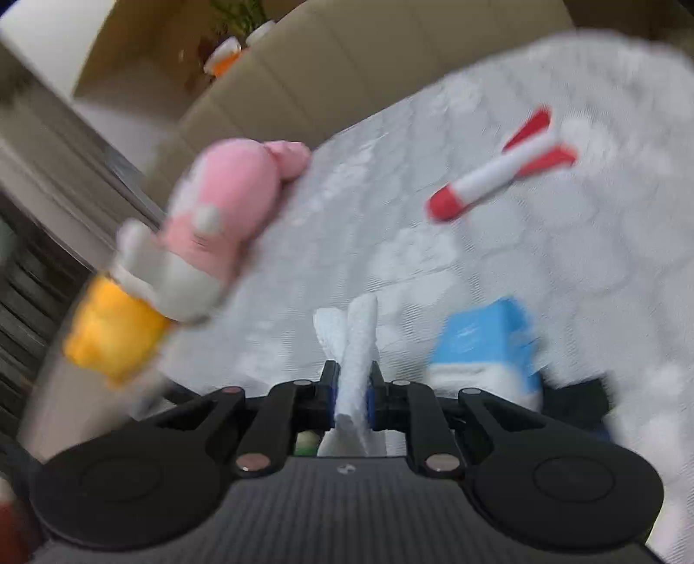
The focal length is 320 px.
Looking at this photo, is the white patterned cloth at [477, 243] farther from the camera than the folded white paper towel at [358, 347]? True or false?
true
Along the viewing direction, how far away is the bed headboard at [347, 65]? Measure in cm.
around 57.8 cm
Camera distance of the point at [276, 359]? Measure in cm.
around 37.2 cm
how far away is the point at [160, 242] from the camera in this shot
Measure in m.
around 0.473 m
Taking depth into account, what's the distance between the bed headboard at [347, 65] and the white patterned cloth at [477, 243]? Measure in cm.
around 55.7 cm
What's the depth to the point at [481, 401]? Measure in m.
around 0.078 m
